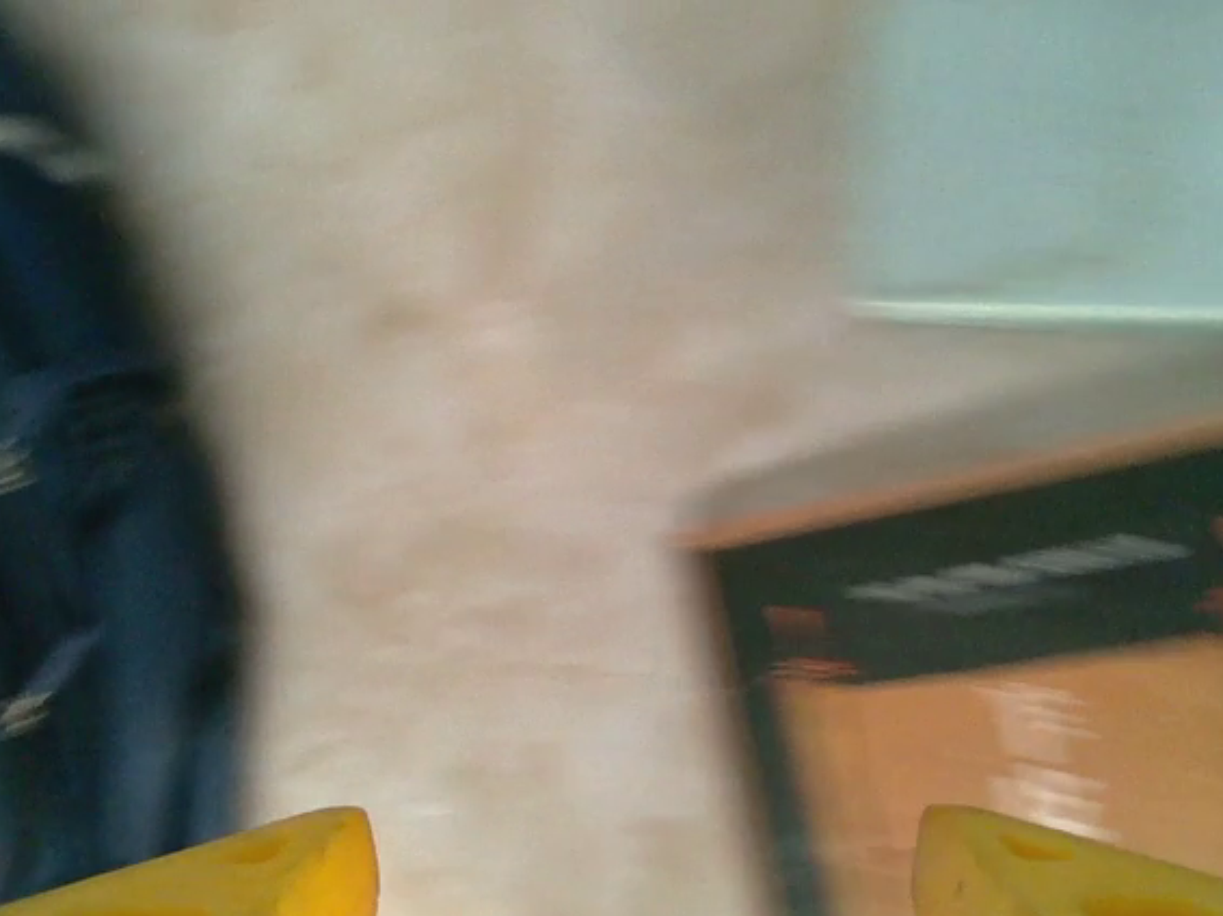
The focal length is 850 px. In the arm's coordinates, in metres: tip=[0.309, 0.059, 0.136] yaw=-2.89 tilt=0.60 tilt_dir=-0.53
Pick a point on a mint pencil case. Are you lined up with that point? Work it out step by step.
Mint pencil case: at (1094, 152)
Going straight down, the gripper lands at: (852, 669)
Gap right in the picture ≈ 0.046 m
Gap up in the picture ≈ 0.104 m
Picture right, in the arm's axes = (cos(yaw), sin(yaw)) = (cos(-2.89), sin(-2.89)) = (-0.969, -0.249)
Picture up, in the arm's axes = (-sin(yaw), cos(yaw)) = (0.249, -0.969)
Move = gap right * picture right + gap up * picture up = 0.046 * (-0.969, -0.249) + 0.104 * (0.249, -0.969) = (-0.019, -0.112) m
New position = tip + move = (0.309, 0.059) + (-0.019, -0.112) = (0.290, -0.053) m
Distance to move = sqrt((-0.019)^2 + (-0.112)^2) = 0.114 m
Lined up (within 0.02 m)? 0.114 >= 0.02, so no
